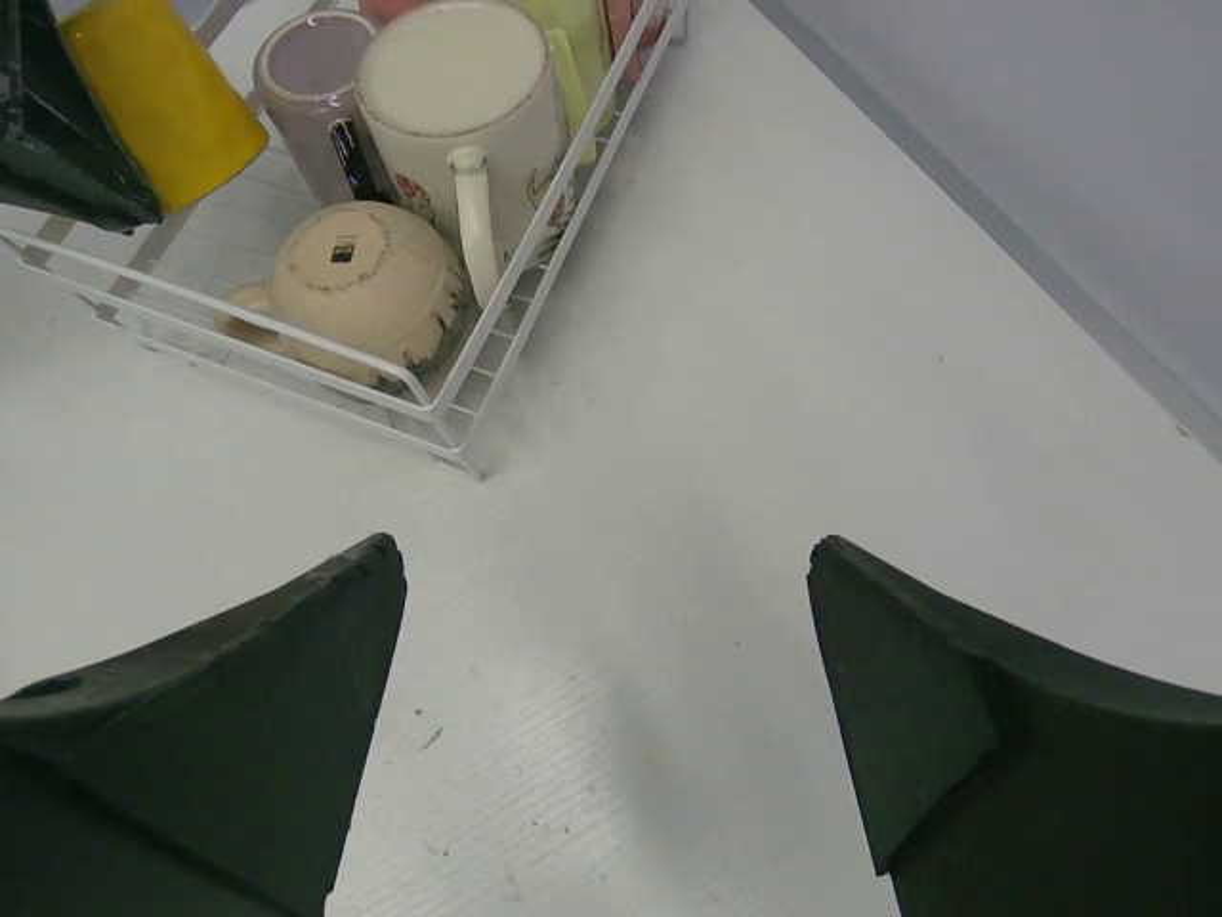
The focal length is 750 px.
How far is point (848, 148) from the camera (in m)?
0.53
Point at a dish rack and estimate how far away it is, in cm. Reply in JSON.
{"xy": [197, 249], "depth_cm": 53.1}
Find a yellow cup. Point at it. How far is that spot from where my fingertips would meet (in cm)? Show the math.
Where the fingertips would meet: at (606, 552), depth ~ 14.9 cm
Yellow cup: at (184, 123), depth ~ 35.7 cm
Ahead = object depth - fingertip depth = 35.7 - 14.9 = 20.8 cm
Right of the fingertips ~ -20.7 cm
Down from the fingertips ~ -18.3 cm
Straight-line distance = sqrt(ahead**2 + right**2 + down**2) = sqrt(20.8**2 + (-20.7)**2 + (-18.3)**2) = 34.6 cm
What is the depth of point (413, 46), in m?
0.38
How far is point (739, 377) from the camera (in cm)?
47.1
